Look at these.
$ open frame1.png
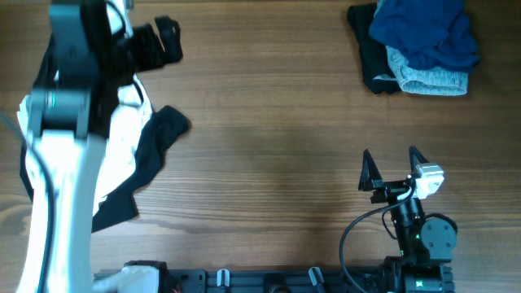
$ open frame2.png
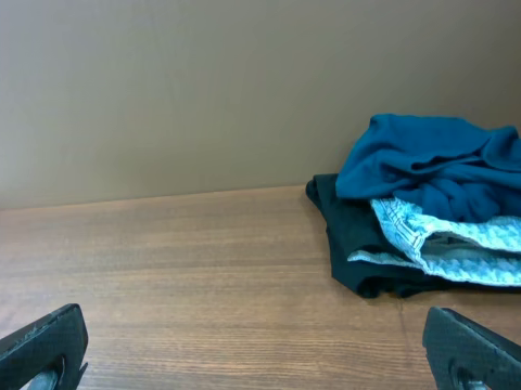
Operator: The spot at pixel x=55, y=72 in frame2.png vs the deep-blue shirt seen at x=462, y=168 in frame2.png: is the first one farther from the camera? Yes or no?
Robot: Yes.
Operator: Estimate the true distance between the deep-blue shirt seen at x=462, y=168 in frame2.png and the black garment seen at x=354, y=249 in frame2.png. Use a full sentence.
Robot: The deep-blue shirt seen at x=462, y=168 in frame2.png and the black garment seen at x=354, y=249 in frame2.png are 14.5 centimetres apart.
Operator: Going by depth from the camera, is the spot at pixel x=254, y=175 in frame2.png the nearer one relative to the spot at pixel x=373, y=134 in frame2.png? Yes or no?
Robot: No.
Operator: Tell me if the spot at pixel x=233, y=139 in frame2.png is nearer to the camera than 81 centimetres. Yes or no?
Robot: Yes.
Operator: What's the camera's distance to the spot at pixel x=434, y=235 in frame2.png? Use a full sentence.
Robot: The estimated depth of the spot at pixel x=434, y=235 in frame2.png from the camera is 34.3 centimetres.
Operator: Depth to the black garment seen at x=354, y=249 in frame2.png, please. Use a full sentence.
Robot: The photo places the black garment seen at x=354, y=249 in frame2.png at a depth of 37.7 centimetres.
